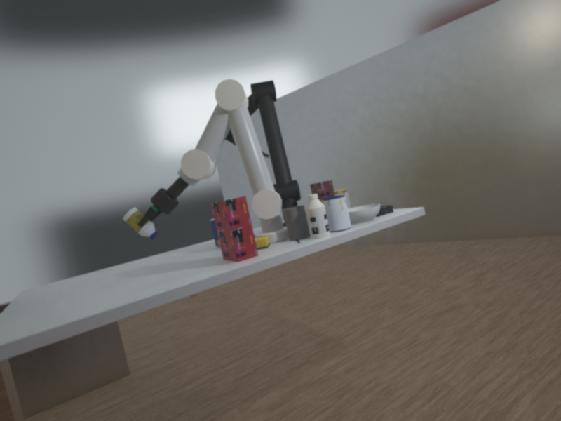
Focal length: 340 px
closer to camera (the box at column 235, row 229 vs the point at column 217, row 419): box at column 235, row 229
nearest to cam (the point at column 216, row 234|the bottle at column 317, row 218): bottle at column 317, row 218
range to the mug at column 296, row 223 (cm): 108
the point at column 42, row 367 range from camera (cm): 217
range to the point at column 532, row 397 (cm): 144
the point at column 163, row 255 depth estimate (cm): 143
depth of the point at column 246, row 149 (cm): 113
